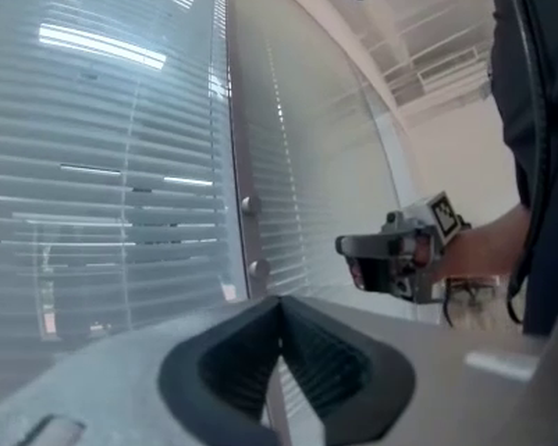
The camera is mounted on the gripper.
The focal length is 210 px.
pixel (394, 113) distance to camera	2179mm
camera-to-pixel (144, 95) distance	248mm
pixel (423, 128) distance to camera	2755mm
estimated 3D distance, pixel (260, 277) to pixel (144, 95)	332mm
